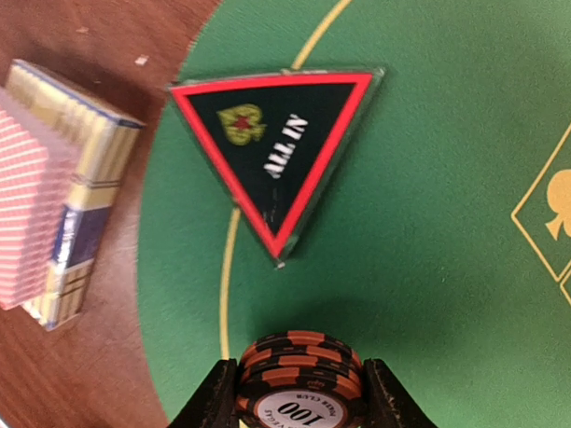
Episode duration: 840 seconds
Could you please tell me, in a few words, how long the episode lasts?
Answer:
840 seconds
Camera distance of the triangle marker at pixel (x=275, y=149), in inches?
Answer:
3.5 in
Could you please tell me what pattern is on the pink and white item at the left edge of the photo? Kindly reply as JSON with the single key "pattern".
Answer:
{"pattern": "stripes"}
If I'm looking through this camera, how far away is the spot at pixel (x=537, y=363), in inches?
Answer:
4.0 in
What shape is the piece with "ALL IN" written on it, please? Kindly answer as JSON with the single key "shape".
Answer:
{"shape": "triangle"}
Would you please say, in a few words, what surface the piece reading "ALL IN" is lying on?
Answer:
A green card-game surface
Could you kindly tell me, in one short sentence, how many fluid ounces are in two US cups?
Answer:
Two US cups contain 16 US fluid ounces.
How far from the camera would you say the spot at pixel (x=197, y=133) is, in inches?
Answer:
3.6 in
